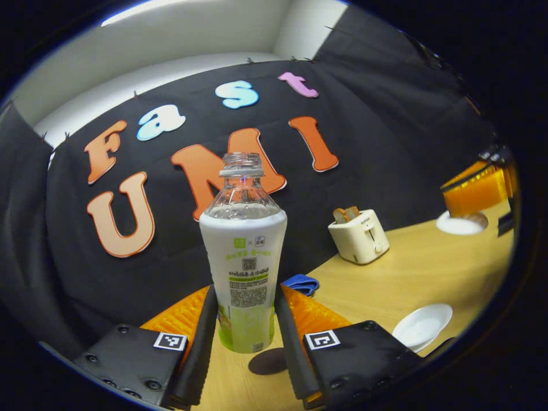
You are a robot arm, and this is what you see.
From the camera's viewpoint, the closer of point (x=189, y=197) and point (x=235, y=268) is point (x=235, y=268).
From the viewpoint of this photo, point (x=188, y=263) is forty-nine centimetres away.
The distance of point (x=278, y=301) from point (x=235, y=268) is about five centimetres.
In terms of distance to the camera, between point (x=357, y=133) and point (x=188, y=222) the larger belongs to point (x=357, y=133).
